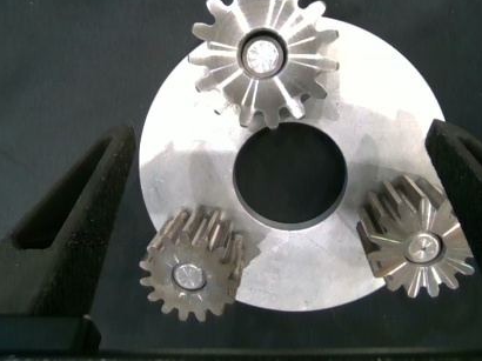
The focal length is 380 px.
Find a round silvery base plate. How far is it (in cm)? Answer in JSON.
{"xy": [307, 273], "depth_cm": 17.5}
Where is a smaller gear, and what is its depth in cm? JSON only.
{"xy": [192, 261], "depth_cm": 15.0}
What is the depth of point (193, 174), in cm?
16.9
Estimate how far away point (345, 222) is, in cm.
16.5
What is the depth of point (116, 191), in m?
0.108
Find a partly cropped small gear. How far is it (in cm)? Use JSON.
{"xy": [417, 249], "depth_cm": 13.6}
